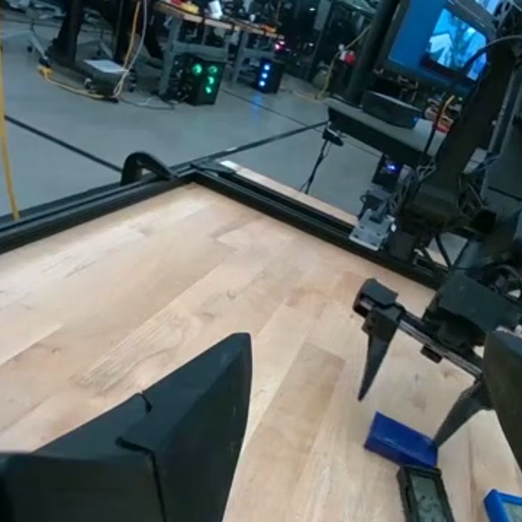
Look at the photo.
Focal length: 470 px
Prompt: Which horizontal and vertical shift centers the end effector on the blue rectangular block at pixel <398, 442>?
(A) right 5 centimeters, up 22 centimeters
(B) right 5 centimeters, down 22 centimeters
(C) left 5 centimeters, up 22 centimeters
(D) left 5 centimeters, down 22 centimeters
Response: B

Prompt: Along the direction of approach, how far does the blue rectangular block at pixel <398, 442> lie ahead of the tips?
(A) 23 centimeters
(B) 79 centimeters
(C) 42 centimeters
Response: A

